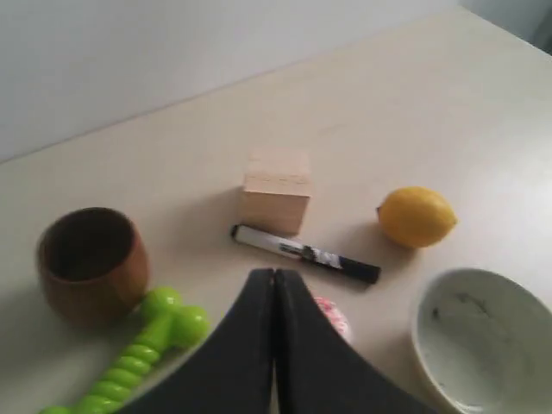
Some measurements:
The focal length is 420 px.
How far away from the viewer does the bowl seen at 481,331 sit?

~14 inches

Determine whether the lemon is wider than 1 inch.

yes

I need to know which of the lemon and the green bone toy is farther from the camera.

the lemon

